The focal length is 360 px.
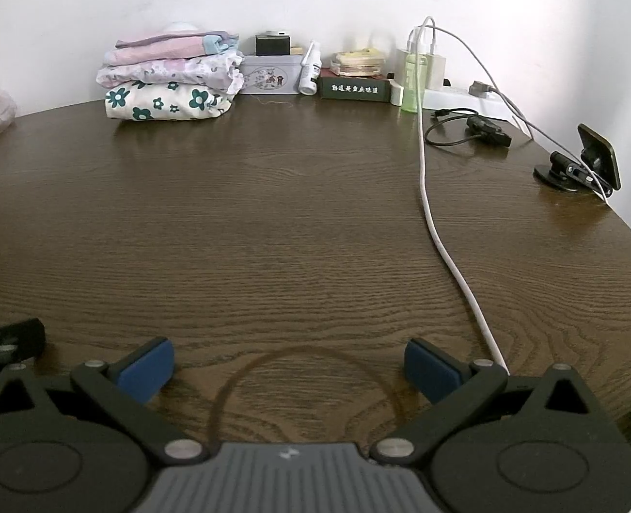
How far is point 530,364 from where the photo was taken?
0.16m

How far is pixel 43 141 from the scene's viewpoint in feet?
1.34

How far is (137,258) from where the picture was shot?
0.704 ft

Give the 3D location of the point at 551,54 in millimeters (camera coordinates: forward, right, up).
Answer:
(535, 484, 404)

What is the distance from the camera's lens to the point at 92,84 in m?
0.58

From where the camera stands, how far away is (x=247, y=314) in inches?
7.26

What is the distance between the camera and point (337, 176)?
31.3cm

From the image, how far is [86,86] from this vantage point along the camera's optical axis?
0.58m

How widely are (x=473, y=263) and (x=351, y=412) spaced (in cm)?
13.8

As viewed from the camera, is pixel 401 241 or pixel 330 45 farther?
pixel 330 45

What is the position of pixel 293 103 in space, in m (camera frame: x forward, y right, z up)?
(0.503, -0.030, 0.225)

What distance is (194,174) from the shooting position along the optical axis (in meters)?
0.31

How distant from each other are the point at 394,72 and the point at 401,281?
47.0 centimetres

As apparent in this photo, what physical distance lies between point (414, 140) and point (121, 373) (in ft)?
1.29

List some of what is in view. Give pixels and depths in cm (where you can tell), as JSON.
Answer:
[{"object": "phone holder", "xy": [582, 165], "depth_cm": 33.9}, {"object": "dark wooden table", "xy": [271, 217], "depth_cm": 25.6}, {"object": "tin", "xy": [267, 74], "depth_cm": 52.9}, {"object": "white cable", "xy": [433, 230]}]

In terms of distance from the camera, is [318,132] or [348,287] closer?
[348,287]

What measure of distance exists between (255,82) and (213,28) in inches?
6.02
